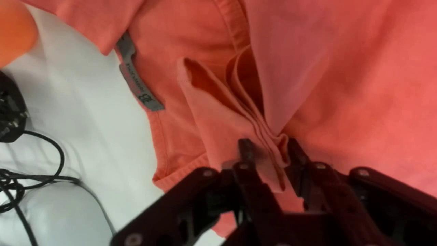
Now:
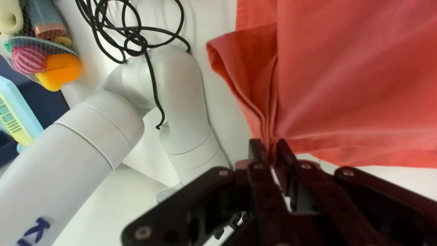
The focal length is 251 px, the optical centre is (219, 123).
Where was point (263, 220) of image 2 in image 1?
on the gripper
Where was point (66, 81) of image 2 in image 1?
out of view
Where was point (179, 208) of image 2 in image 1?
on the gripper
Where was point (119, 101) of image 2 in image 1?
out of view
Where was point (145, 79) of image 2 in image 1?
[23, 237]
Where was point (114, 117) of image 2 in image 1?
out of view
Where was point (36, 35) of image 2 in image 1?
out of view
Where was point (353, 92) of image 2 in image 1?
out of view
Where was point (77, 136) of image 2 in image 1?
out of view
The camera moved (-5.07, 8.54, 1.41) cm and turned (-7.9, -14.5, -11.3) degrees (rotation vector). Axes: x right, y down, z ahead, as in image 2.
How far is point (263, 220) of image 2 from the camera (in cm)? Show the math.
In image 1: it moves with the camera, so can't triangulate
Estimated depth ≈ 8.2 cm
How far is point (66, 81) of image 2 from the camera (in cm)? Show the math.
In image 1: out of view, so can't triangulate
Estimated depth ≈ 43.2 cm
